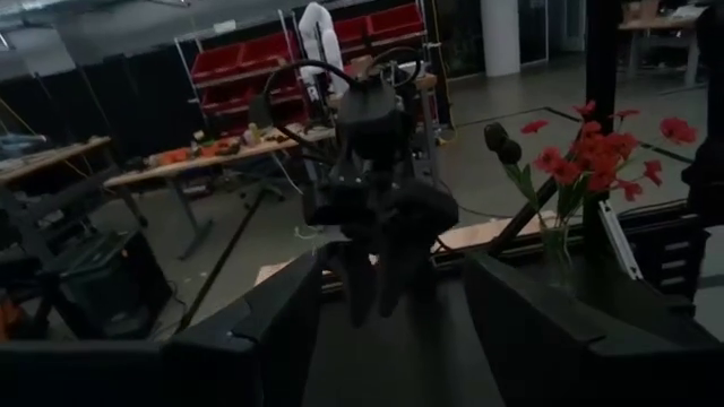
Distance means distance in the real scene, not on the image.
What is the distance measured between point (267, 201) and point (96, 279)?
208.2cm

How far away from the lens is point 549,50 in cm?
591.6

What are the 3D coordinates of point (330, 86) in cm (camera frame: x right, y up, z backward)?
(-26.3, 95.4, -288.1)

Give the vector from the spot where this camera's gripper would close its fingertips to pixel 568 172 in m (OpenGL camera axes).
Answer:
(0.238, 0.062, -0.332)

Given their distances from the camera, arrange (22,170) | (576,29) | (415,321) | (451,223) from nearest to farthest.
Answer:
(451,223) < (415,321) < (22,170) < (576,29)

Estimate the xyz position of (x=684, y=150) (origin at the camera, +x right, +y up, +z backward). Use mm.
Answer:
(2822, 499, -3185)

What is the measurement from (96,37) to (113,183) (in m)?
2.955

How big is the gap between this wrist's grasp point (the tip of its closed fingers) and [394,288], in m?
0.229

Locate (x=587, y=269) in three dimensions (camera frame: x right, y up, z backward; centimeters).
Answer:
(44.1, -12.3, -71.7)

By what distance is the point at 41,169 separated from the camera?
3298 mm

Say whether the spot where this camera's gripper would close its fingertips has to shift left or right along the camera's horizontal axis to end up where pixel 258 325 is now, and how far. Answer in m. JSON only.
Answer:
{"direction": "left", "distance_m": 0.029}

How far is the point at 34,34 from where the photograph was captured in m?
4.715

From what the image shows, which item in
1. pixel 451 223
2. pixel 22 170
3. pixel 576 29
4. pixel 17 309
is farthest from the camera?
pixel 576 29

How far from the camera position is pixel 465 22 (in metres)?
5.614

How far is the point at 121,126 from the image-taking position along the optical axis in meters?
4.507

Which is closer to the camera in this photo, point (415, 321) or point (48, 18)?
point (415, 321)

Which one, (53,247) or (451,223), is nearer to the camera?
(451,223)

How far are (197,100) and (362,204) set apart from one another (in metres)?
4.829

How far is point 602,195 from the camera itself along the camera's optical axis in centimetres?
73.1

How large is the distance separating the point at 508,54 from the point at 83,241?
590.2 cm

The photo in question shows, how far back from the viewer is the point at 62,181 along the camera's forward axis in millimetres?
3469

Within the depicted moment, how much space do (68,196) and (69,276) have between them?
1.658 metres

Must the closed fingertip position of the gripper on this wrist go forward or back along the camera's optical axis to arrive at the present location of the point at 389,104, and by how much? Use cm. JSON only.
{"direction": "forward", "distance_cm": 25.4}

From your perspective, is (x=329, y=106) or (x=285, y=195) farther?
(x=285, y=195)

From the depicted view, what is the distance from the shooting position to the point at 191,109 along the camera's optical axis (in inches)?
179.49

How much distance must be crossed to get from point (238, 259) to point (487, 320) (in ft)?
10.289

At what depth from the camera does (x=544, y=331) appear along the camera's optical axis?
0.068m
